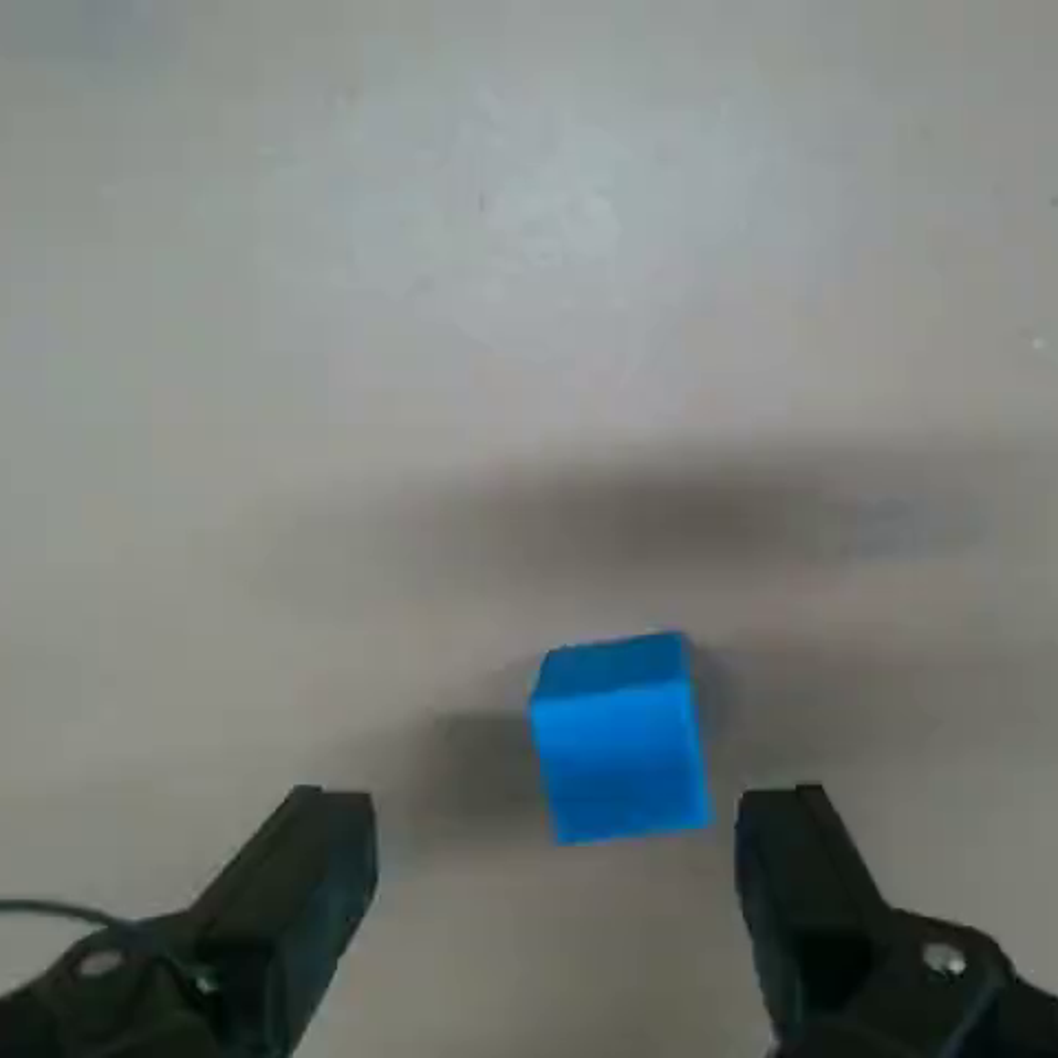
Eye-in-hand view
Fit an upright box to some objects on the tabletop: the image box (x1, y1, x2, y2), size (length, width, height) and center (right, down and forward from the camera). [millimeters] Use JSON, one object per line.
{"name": "blue cube", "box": [531, 633, 712, 844], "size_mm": [34, 34, 38], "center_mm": [21, 45, 195]}

